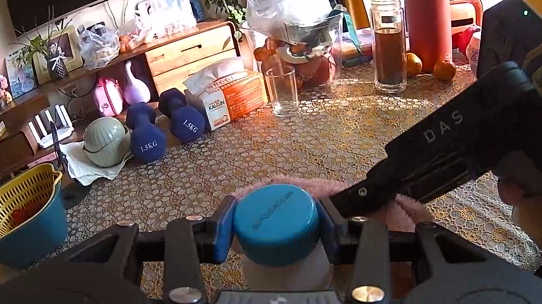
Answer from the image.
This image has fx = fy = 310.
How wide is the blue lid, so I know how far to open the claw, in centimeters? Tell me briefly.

Somewhere near 3.1 cm.

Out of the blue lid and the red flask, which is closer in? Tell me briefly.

The blue lid sits closer.

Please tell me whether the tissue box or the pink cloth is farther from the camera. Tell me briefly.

My answer is the tissue box.

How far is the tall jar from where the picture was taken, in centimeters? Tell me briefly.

About 50.8 cm.

